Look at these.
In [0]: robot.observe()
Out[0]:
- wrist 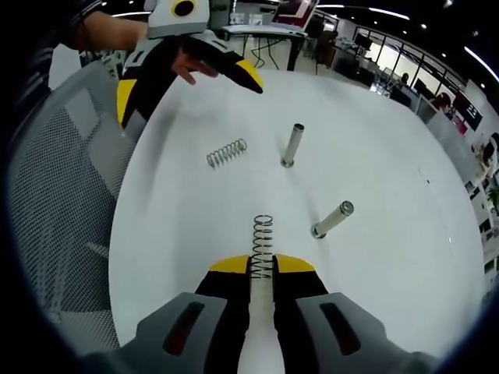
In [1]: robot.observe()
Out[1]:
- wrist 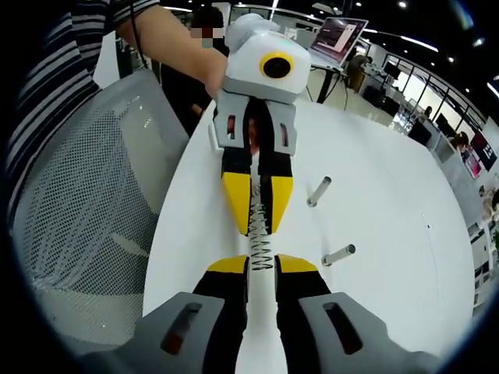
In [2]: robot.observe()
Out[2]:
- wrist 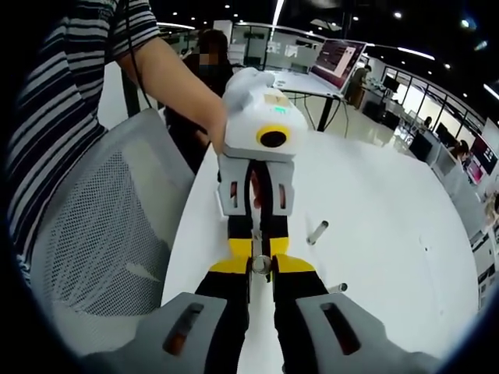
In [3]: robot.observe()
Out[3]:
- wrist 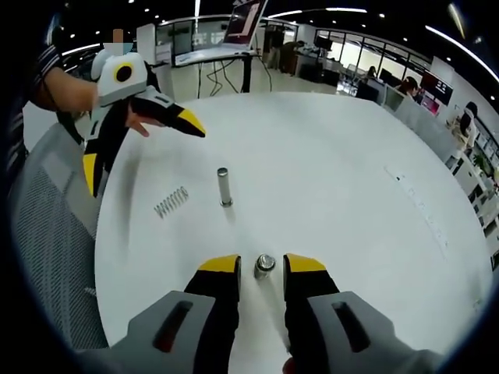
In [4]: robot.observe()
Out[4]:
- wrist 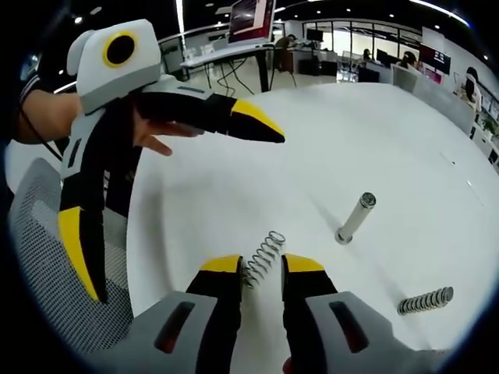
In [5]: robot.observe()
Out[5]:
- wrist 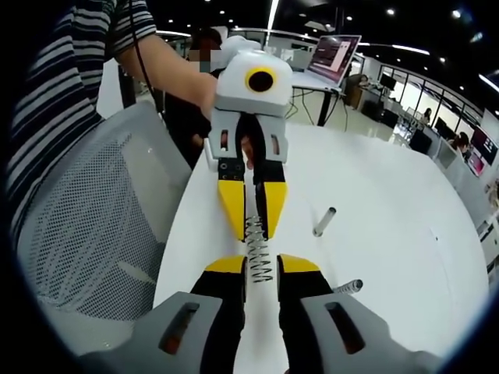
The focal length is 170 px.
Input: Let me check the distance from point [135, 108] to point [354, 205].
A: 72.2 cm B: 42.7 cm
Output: B
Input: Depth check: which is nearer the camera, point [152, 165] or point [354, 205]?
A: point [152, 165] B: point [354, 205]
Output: A
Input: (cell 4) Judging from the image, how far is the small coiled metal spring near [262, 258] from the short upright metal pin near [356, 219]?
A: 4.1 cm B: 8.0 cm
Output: B
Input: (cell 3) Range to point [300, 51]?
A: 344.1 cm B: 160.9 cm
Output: A
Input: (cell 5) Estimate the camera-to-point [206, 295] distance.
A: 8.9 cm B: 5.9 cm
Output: B
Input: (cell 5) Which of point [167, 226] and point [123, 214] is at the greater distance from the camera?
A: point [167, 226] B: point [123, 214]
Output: A
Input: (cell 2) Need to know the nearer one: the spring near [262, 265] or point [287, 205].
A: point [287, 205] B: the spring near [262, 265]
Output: B
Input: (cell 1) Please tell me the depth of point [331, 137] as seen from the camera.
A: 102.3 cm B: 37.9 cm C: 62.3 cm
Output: B
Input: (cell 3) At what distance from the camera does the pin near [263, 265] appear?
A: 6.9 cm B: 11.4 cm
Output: B
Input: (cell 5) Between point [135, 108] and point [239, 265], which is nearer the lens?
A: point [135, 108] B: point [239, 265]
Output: B
